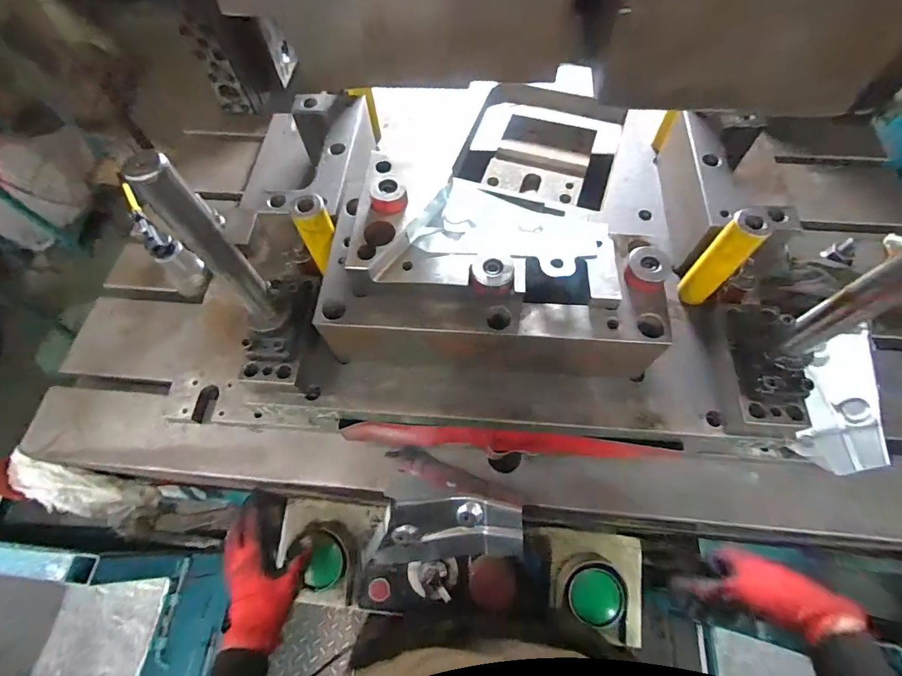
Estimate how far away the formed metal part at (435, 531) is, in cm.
57.8
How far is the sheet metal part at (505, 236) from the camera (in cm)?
48.2
